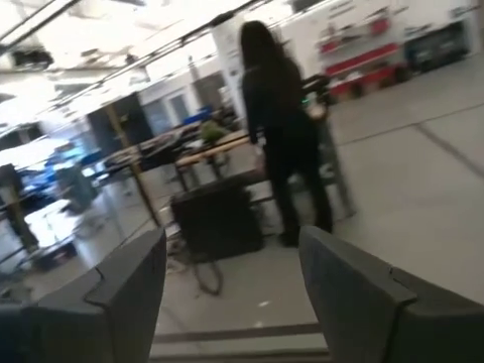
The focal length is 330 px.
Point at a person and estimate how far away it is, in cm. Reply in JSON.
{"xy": [282, 151], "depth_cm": 203.1}
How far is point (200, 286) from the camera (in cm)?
242.5
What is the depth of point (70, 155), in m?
5.15
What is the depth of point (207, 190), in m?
2.70
